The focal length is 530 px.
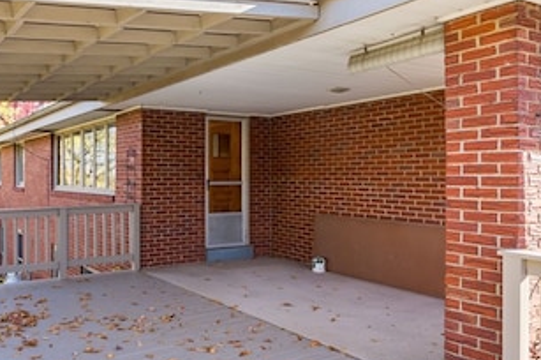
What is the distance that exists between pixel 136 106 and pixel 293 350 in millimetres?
4677

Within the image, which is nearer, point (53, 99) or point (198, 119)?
point (53, 99)

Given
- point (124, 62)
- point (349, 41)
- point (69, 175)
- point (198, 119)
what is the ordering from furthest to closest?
point (69, 175)
point (198, 119)
point (124, 62)
point (349, 41)

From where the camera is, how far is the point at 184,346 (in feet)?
14.7

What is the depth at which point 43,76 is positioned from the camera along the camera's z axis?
17.5 ft

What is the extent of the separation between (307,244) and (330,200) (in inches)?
34.1

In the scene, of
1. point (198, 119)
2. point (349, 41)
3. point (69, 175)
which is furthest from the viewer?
point (69, 175)

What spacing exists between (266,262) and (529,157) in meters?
5.75

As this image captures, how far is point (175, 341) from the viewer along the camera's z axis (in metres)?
4.60

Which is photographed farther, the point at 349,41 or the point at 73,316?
the point at 73,316

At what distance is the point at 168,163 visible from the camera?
7.99 m

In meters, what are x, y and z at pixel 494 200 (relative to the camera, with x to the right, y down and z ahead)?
(1.33, 0.12, 3.50)

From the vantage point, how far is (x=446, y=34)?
3.76 meters

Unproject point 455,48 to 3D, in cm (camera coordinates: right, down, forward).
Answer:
(119, -88, 371)

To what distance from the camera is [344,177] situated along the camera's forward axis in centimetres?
801

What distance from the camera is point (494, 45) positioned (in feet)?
11.4

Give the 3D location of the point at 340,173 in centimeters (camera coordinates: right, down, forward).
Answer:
(98, -10, 805)

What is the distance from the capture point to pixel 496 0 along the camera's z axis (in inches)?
133

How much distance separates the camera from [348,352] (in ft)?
14.8

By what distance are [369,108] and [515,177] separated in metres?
4.31

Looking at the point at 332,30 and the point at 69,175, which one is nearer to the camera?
the point at 332,30

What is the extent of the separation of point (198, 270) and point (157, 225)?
942mm

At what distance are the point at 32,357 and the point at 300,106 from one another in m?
5.32
